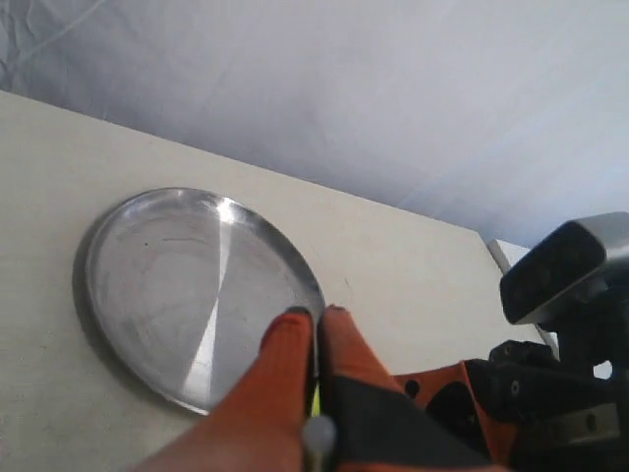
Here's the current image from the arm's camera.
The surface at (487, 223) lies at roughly 114.1 cm from the camera.
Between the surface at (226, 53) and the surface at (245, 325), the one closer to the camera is the surface at (245, 325).
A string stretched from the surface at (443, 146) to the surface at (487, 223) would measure 32.7 cm.
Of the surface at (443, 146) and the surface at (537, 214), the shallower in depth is the surface at (443, 146).
